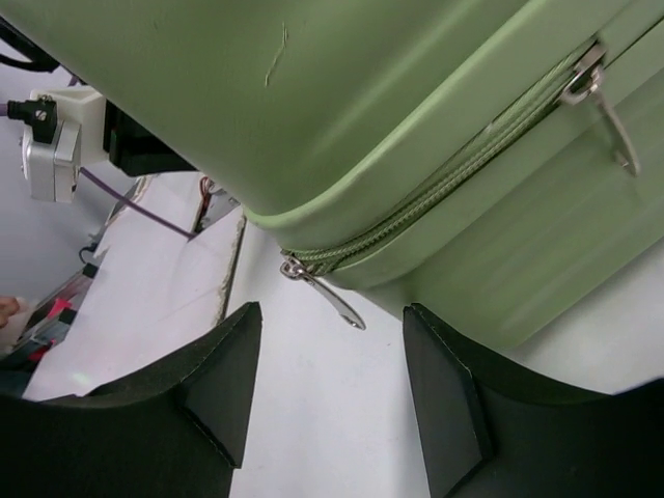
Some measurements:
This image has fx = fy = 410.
Compared with the left side of the image, does the right side show less or more of the luggage at pixel (452, 156)?
More
The luggage at pixel (452, 156) lands on which side, left or right, if the image is flipped top-to-bottom?
Right
